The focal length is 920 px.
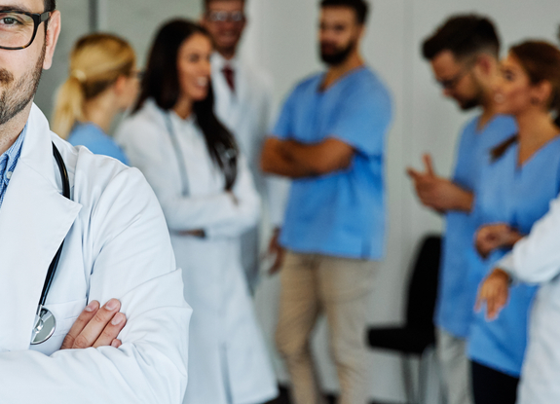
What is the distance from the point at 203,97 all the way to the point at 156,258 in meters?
1.52

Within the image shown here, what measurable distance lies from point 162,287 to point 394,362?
3.60 metres

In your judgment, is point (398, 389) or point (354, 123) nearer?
point (354, 123)

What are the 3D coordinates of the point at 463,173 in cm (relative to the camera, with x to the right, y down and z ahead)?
(65, -10, 337)

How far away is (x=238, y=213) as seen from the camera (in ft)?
8.76

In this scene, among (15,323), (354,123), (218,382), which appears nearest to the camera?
(15,323)

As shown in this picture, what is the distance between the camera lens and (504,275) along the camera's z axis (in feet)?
7.73

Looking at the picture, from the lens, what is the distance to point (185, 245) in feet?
8.68

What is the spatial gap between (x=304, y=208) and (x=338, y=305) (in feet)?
1.40

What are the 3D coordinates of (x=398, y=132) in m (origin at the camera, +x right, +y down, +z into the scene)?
(0.59, -0.35, 4.71)

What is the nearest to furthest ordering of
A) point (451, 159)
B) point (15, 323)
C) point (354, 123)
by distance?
point (15, 323), point (354, 123), point (451, 159)

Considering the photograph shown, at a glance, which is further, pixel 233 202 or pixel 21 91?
pixel 233 202

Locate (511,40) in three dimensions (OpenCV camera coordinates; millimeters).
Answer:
(1051, -736, 4321)

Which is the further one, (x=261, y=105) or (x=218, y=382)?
(x=261, y=105)

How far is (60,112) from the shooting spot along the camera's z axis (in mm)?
2586

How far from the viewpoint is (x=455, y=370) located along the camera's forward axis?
3.17 meters

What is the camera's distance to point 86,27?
4.64 metres

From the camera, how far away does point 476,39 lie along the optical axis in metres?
3.62

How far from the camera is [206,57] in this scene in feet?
9.14

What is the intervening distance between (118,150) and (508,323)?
1135 millimetres

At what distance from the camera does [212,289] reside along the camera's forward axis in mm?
2639

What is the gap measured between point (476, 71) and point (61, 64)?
2061mm

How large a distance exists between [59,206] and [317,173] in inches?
97.7
